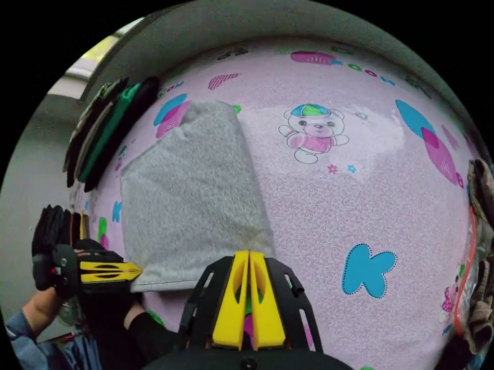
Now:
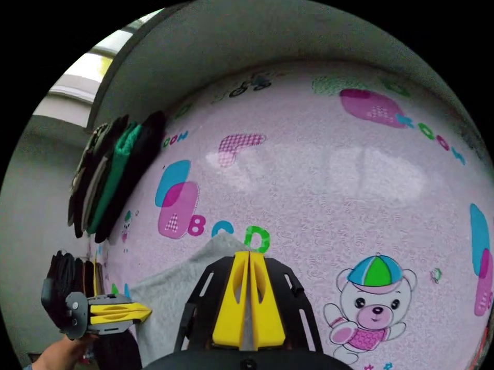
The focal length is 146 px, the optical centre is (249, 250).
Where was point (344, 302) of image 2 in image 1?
[292, 124]
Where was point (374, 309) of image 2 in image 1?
[315, 126]
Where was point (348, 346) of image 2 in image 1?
[305, 149]
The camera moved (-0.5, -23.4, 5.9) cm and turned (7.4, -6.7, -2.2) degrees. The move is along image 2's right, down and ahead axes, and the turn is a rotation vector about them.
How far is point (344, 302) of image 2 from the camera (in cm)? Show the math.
In image 1: (292, 124)
Lens distortion: too large to triangulate
Depth: about 13.5 cm
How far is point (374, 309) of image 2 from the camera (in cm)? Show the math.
In image 1: (315, 126)
Lens distortion: too large to triangulate
Depth: about 11.8 cm
